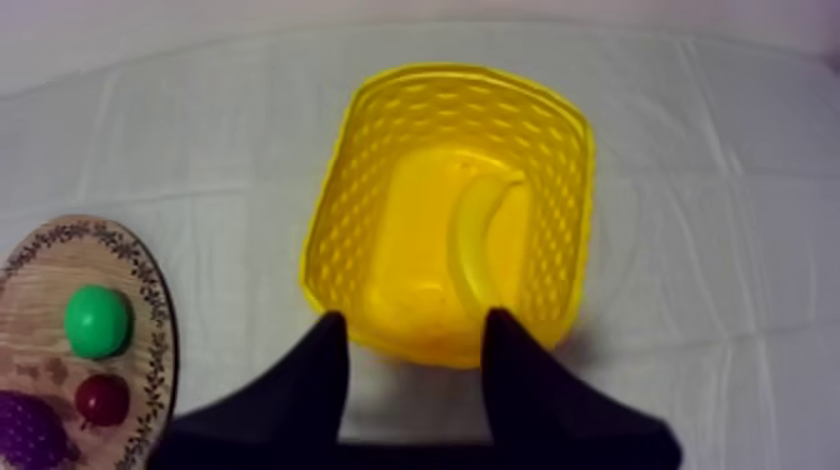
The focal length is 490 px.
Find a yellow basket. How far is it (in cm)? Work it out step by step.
Pixel: (448, 239)
Opposite edges: (419, 361), (496, 71)
Size in the image = sqrt((496 - 419)^2 + (361 - 71)^2) = 300 px
Real size: about 22.8 cm
Depth = focal length * real size / size in the image = 490 * 22.8 / 300 = 37.2 cm
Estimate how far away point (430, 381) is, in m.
0.375
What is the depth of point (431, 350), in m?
0.376
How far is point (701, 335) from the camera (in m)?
0.383
